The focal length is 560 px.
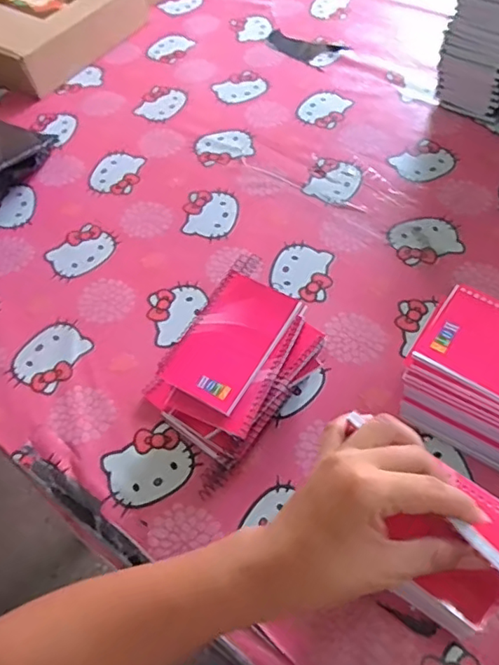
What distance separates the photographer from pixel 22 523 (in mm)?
1493

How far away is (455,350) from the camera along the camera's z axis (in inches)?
17.36

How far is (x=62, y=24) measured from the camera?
89.1 cm

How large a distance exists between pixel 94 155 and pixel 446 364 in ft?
1.955

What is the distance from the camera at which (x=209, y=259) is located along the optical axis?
678mm

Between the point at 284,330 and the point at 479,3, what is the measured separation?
476 mm

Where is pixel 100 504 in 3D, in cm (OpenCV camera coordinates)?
(-13.4, 15.6, 53.1)

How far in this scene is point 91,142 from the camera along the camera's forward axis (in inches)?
32.52

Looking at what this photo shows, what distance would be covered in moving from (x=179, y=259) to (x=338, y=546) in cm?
45.7

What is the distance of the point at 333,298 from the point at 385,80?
415 millimetres

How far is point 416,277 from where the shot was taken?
0.621m

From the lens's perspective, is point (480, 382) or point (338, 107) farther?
point (338, 107)

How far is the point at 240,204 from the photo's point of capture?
2.358 ft

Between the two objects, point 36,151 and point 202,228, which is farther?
point 36,151

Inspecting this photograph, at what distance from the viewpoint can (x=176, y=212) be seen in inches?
28.50

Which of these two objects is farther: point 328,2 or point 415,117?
point 328,2

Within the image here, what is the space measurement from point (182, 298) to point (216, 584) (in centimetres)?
39.0

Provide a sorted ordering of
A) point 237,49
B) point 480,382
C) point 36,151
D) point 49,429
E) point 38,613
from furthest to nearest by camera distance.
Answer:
point 237,49 → point 36,151 → point 49,429 → point 480,382 → point 38,613

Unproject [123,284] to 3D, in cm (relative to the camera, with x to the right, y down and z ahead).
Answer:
(-14.7, -5.8, 67.5)

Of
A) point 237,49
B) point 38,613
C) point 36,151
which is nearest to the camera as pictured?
point 38,613

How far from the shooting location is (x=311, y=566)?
0.964ft

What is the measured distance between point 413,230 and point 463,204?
7.8cm

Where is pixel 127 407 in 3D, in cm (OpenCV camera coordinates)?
(-12.2, 7.5, 58.7)
